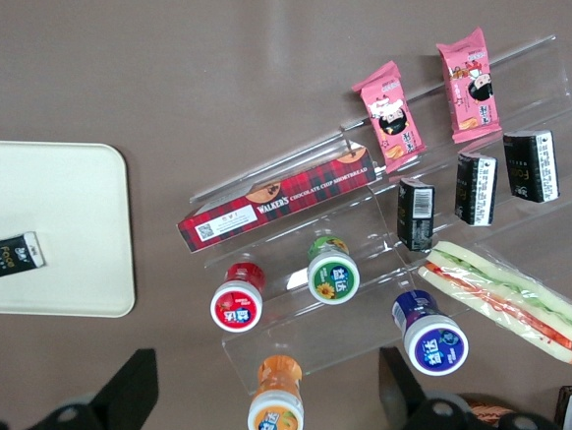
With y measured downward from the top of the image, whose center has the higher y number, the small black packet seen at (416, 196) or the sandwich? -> The sandwich
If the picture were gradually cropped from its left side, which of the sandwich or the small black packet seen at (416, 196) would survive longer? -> The sandwich
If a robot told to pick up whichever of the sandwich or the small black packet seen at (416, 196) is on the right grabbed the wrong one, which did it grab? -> The small black packet
